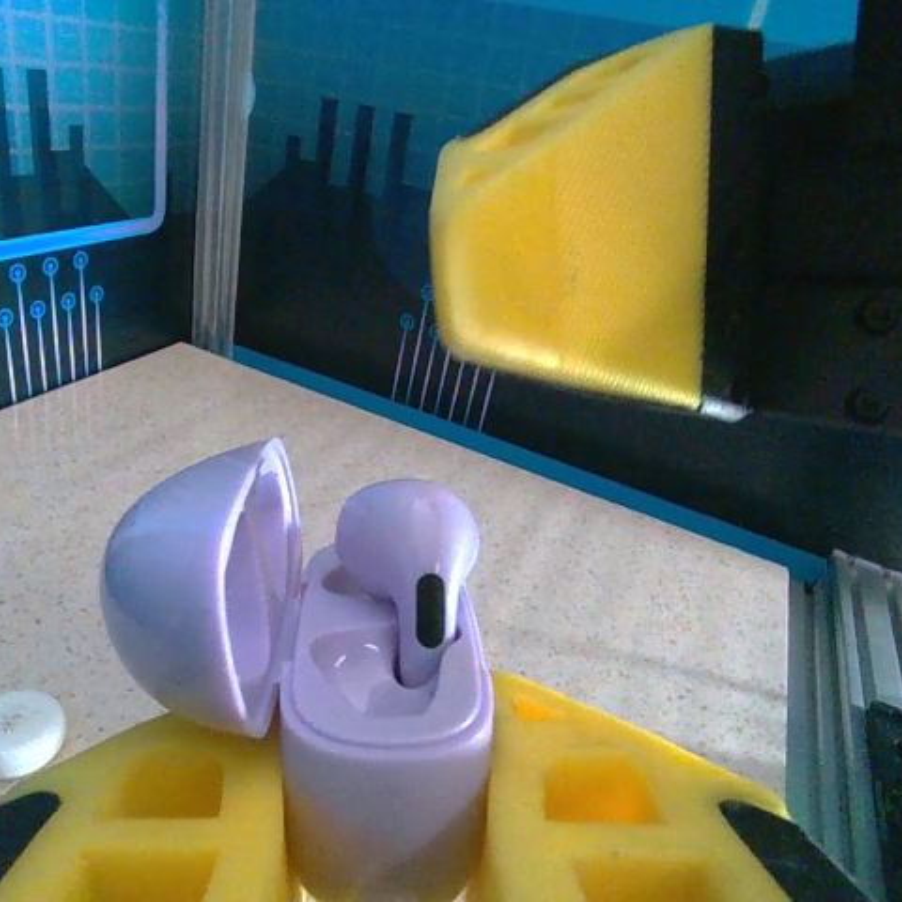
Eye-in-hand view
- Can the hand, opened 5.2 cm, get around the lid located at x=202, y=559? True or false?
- true
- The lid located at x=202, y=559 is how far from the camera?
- 7.4 cm
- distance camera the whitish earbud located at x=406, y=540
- 8.9 cm
